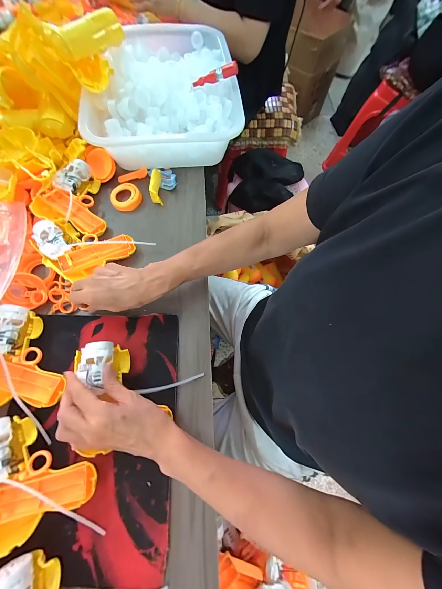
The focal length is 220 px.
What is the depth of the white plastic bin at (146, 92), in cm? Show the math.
Opposite edges: (79, 102), (242, 102)
Physical size ≈ 35.6 cm
Size in the image = 242 - 79 = 163 px
Depth = focal length · physical size / size in the image = 220 · 35.6 / 163 = 48.0 cm
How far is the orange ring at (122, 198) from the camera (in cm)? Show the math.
Opposite edges: (110, 197), (142, 197)
Physical size ≈ 6.4 cm
Size in the image = 142 - 110 = 32 px
Depth = focal length · physical size / size in the image = 220 · 6.4 / 32 = 44.0 cm
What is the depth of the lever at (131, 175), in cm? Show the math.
Opposite edges: (117, 180), (148, 171)
Physical size ≈ 6.6 cm
Size in the image = √((148 - 117)² + (180 - 171)²) = 32 px
Depth = focal length · physical size / size in the image = 220 · 6.6 / 32 = 45.4 cm
